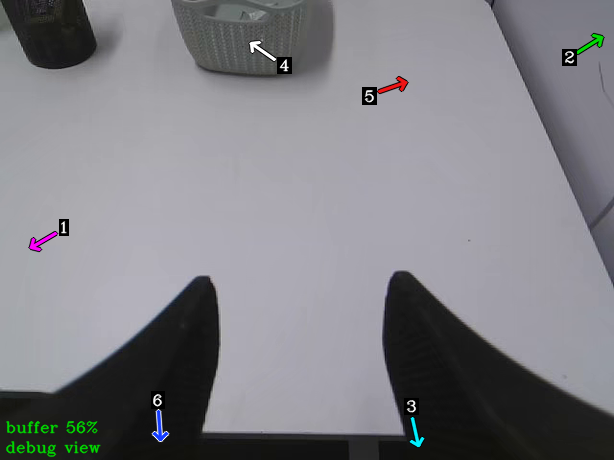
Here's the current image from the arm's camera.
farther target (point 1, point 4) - Point 4
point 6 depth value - 7.6 centimeters
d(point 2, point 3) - 51.0 centimeters
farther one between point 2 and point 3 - Point 2
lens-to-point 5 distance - 53.3 centimeters
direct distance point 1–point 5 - 40.4 centimeters
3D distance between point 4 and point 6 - 46.7 centimeters
